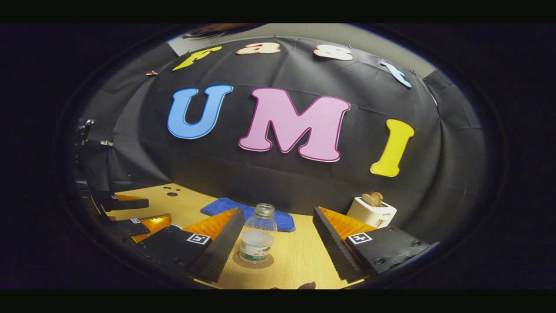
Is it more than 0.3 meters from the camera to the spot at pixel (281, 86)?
Yes
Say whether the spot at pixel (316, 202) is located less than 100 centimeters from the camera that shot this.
Yes
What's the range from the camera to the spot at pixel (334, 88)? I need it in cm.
Roughly 52.5 centimeters
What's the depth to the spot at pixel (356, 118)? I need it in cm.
Roughly 53.8 centimeters
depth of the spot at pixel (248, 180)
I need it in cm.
Roughly 64.0 centimeters
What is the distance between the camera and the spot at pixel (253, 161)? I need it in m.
Roughly 0.621 meters
